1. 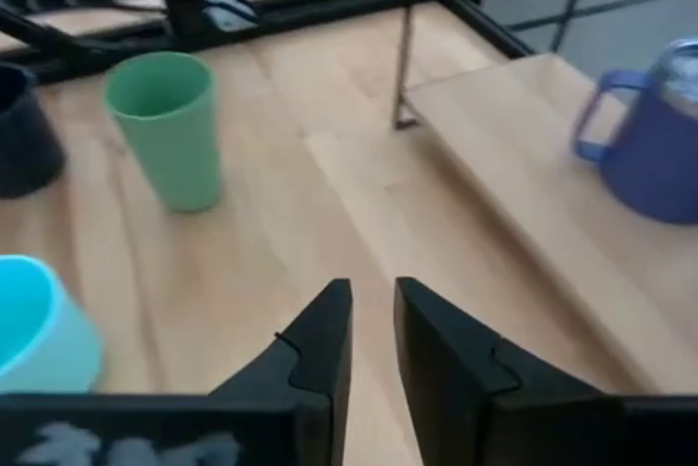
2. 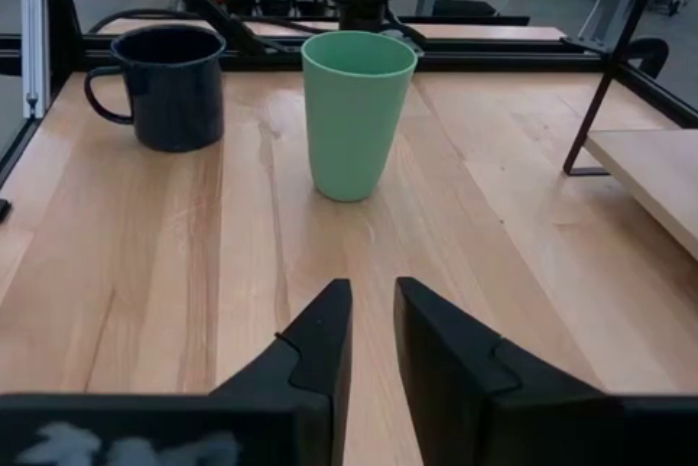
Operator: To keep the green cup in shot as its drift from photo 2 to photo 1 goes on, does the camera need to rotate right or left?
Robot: left
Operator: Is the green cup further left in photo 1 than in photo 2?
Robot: yes
